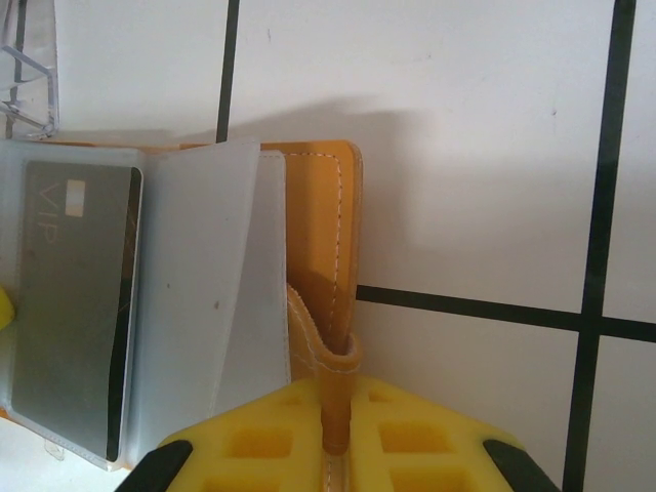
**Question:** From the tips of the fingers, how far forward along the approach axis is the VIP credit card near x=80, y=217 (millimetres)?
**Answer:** The VIP credit card near x=80, y=217 is 49 mm ahead.

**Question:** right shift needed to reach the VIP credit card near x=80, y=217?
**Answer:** No

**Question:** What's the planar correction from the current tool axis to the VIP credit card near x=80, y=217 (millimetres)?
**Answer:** It's 80 mm left and 25 mm up.

